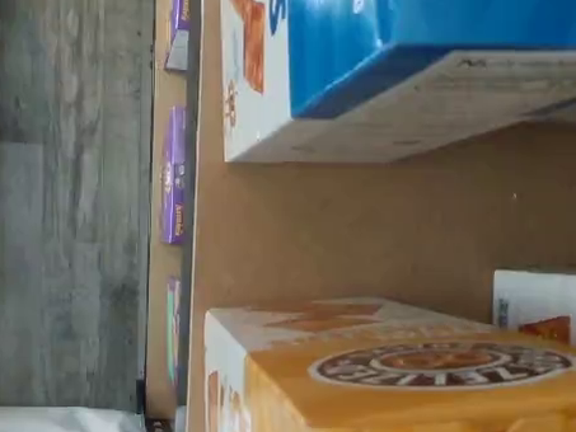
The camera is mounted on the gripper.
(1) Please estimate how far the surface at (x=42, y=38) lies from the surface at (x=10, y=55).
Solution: about 4.6 cm
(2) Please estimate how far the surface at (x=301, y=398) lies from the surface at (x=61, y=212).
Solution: about 93.4 cm
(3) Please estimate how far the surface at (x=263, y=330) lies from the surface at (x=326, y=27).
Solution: about 10.4 cm
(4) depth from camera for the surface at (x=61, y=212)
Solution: about 101.9 cm
